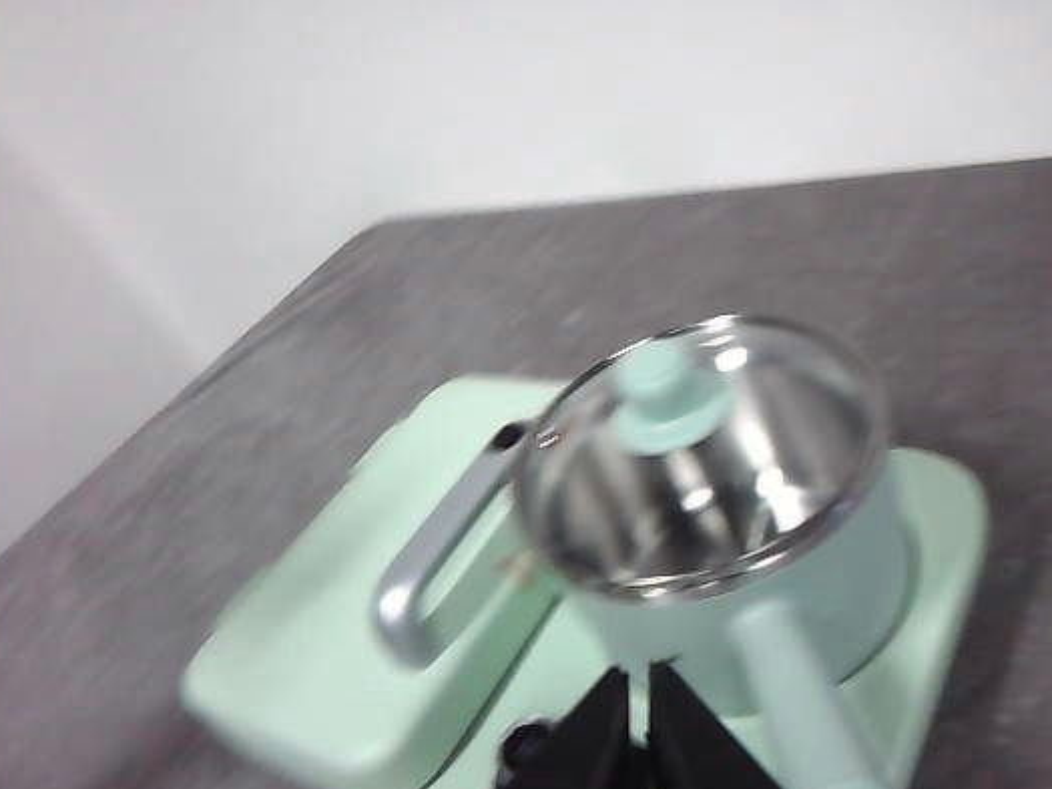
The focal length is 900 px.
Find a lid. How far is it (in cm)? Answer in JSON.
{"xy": [749, 452], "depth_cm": 38.5}
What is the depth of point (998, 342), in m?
0.562
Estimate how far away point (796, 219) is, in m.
0.755
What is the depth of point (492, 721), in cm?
41.6
